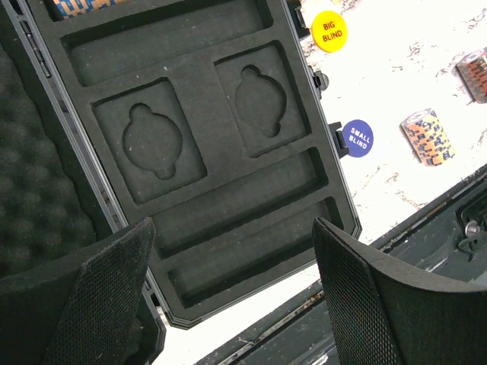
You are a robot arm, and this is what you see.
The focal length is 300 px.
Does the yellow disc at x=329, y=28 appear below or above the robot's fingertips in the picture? above
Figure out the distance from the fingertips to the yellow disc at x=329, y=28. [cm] 31.4
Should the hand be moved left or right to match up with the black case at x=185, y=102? left
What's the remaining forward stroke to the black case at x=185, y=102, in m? 0.136
